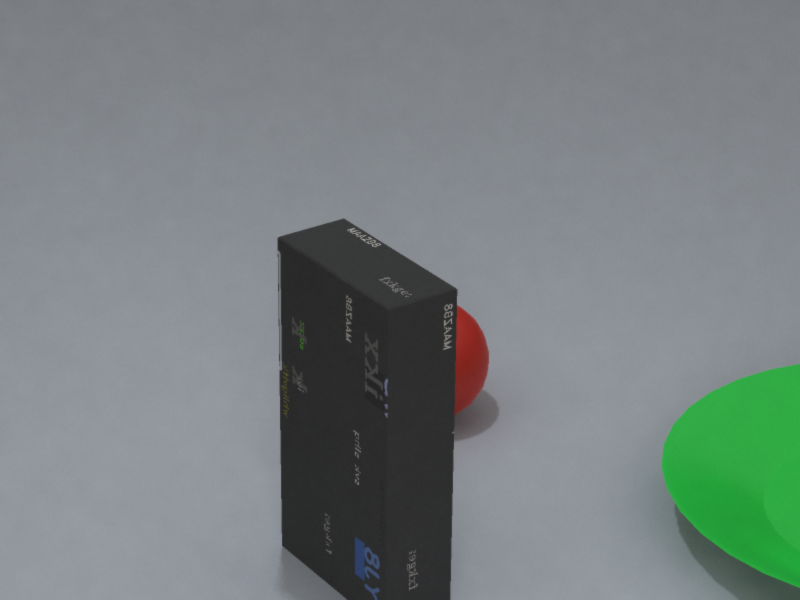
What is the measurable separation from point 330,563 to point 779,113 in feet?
2.231

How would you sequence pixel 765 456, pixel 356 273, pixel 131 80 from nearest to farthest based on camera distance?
pixel 356 273, pixel 765 456, pixel 131 80

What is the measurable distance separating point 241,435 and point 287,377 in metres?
0.155

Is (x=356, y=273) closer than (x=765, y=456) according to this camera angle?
Yes

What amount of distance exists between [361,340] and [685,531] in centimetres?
23.0

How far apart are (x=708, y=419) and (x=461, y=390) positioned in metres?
0.131

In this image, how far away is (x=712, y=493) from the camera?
1.216m

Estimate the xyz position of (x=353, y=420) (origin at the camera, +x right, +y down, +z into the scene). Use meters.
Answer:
(-0.021, 0.055, 1.102)

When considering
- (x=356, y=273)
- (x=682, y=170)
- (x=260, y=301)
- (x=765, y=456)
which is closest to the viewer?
(x=356, y=273)

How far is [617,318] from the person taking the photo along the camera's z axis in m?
1.420

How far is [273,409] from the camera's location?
1318mm

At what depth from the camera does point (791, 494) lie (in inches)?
48.64

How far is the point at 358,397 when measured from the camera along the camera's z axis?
1.093 meters

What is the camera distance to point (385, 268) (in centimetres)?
108.8

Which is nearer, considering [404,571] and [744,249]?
[404,571]

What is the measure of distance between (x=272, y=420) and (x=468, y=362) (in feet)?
0.375

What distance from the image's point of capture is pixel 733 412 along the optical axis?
1.282m

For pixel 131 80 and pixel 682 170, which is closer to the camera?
pixel 682 170

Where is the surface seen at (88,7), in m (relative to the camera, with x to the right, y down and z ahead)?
(-0.244, -0.229, 1.890)

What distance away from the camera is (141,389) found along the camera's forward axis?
1.337 metres

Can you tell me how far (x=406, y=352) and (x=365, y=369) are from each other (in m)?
0.024

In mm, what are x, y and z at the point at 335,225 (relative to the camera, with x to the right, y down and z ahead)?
(-30, -35, 1129)

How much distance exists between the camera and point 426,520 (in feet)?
3.661
